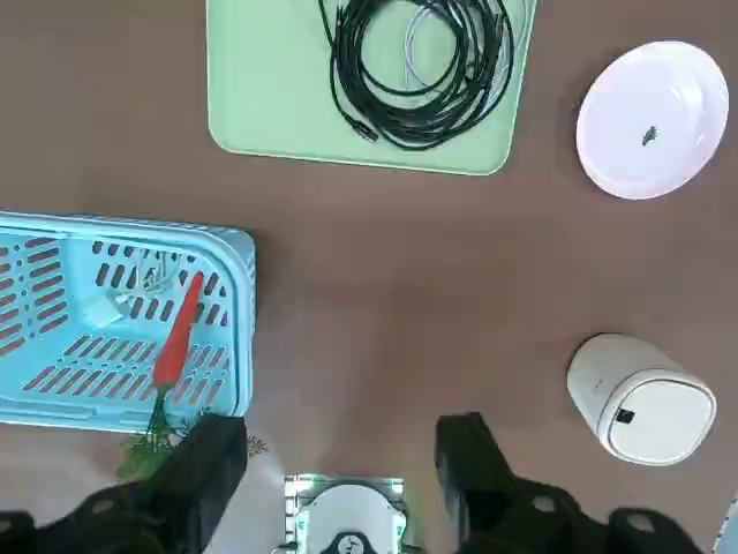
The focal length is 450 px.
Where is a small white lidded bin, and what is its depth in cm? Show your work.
Location: (640, 397)
Opposite edges: (604, 446), (667, 357)
Size in pixels = sqrt((667 - 604)**2 + (446 - 357)**2) = 109 px
True size ~ 13.9 cm
Depth = focal length * true size / size in pixels = 450 * 13.9 / 109 = 57.4 cm
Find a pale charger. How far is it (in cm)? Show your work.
Location: (117, 308)
Opposite edges: (92, 327), (167, 259)
Size in pixels = sqrt((167 - 92)**2 + (327 - 259)**2) = 101 px
True size ~ 14.6 cm
Depth = focal length * true size / size in pixels = 450 * 14.6 / 101 = 65.0 cm
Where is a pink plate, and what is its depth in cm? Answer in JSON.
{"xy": [653, 119], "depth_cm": 55.4}
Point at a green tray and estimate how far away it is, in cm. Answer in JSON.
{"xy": [260, 82], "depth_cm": 54.2}
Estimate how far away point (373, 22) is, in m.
0.520
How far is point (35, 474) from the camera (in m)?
0.728
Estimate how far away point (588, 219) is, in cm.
59.8
